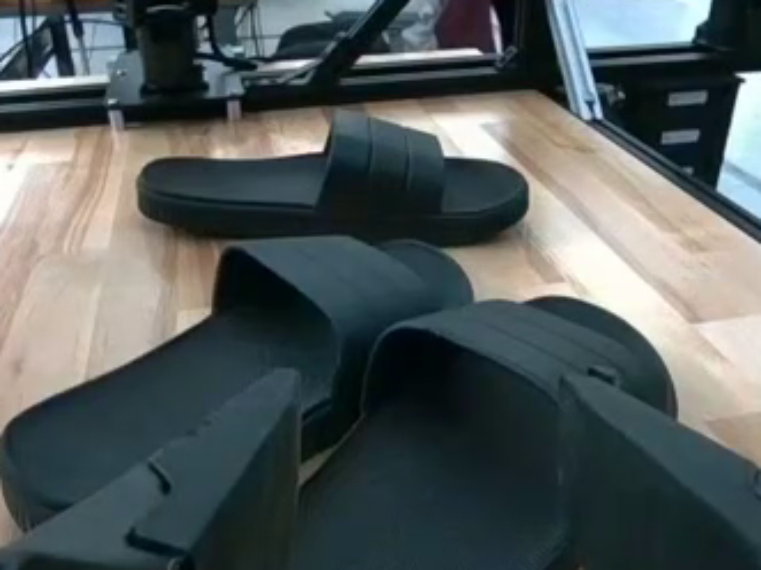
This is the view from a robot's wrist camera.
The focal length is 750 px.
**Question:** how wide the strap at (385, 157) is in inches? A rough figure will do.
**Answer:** 3 in.

